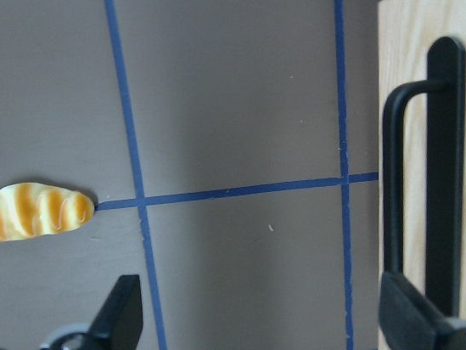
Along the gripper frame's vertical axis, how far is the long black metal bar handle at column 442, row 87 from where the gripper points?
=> Up by 3.2 inches.
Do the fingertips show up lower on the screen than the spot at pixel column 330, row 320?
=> No.
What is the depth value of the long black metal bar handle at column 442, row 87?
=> About 10.2 inches.
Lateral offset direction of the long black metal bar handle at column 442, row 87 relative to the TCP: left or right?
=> Right.
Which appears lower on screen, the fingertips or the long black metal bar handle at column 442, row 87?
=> The fingertips.
